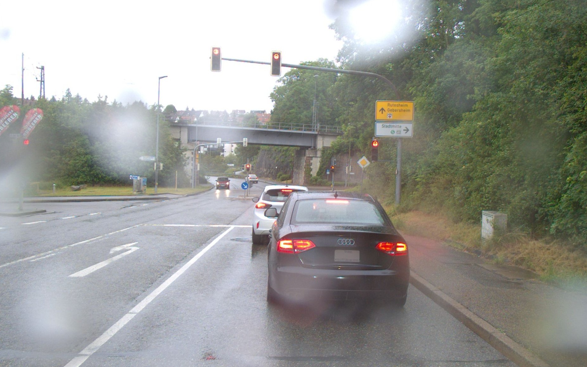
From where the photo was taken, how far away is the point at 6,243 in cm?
1236

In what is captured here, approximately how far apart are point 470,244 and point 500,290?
5.20 metres

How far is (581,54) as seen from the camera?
9.68 metres

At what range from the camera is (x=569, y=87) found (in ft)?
33.6

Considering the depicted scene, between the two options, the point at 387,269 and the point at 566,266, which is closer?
the point at 387,269

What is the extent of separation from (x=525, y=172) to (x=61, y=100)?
65872 mm

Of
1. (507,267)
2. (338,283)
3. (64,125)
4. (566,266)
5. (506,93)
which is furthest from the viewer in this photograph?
(64,125)

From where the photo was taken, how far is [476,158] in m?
13.6

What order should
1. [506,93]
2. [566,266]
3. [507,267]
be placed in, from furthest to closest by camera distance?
[506,93]
[507,267]
[566,266]

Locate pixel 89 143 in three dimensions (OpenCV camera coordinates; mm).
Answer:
(-24233, -4572, 60862)

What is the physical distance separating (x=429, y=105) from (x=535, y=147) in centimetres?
1439

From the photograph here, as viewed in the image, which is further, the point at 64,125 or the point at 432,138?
the point at 64,125

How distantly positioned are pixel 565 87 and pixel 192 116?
69422 mm

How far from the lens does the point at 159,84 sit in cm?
4538

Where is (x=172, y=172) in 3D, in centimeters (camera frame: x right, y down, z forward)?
(-1506, -135, 6383)

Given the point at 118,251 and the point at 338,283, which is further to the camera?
the point at 118,251

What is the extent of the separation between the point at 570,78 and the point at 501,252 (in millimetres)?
3673

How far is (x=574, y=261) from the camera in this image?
348 inches

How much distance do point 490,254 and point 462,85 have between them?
36.8ft

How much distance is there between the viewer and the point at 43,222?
18611mm

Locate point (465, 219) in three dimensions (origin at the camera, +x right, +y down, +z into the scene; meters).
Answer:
(4.95, 0.98, 14.64)

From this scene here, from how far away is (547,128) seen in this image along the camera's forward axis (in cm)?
1062

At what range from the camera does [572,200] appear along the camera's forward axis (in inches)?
358
